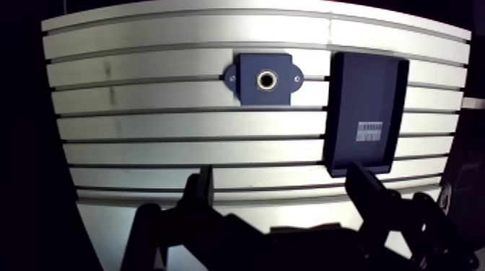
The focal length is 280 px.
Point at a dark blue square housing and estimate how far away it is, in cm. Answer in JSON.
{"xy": [249, 90], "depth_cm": 39.3}
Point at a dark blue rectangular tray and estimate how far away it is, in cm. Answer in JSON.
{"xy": [364, 86], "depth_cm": 41.1}
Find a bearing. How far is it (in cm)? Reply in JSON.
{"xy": [260, 78], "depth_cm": 38.7}
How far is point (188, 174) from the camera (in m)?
0.474
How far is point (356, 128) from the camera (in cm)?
44.0
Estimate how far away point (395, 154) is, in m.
0.471
